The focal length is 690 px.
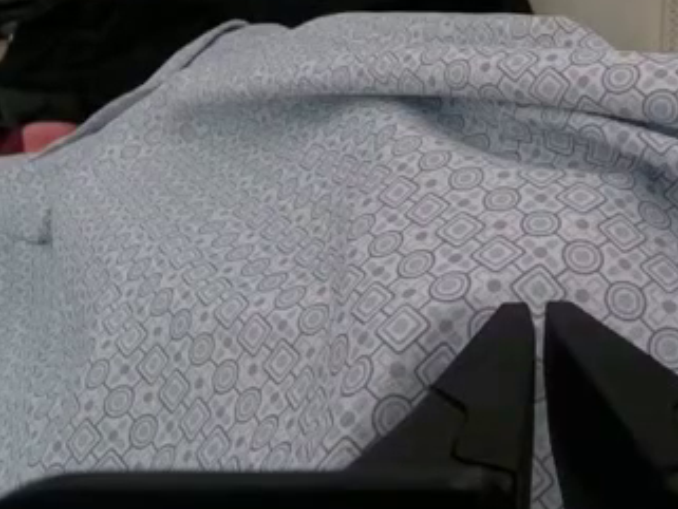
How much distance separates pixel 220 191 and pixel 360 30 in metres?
0.07

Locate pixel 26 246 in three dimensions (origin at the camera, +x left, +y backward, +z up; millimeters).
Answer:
(115, -282, 4)

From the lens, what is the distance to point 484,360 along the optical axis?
81 mm

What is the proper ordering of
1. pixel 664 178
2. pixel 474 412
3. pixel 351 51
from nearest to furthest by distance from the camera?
pixel 474 412, pixel 664 178, pixel 351 51

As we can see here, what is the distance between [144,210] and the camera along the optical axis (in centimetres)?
23.1

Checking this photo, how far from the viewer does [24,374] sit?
0.23 m

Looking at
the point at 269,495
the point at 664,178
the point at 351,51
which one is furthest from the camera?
the point at 351,51

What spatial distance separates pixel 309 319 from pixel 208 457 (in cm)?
3.6

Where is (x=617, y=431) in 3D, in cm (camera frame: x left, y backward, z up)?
(-2.8, -6.6, -1.8)

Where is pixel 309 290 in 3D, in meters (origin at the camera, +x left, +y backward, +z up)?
(0.006, -0.165, -0.008)

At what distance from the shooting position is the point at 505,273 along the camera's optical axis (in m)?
0.13

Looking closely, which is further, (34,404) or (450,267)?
(34,404)

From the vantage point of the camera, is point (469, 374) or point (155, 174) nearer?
point (469, 374)

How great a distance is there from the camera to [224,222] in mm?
201

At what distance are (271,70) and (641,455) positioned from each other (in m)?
0.18

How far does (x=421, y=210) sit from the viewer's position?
0.490 ft

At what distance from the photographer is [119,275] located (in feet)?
0.69

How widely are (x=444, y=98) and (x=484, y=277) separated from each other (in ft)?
0.18

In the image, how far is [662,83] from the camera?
12.5 centimetres

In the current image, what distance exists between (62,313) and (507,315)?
0.563ft

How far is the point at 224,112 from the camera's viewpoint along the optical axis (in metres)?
0.23

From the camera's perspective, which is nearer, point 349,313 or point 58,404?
point 349,313

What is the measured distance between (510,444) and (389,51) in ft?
0.46
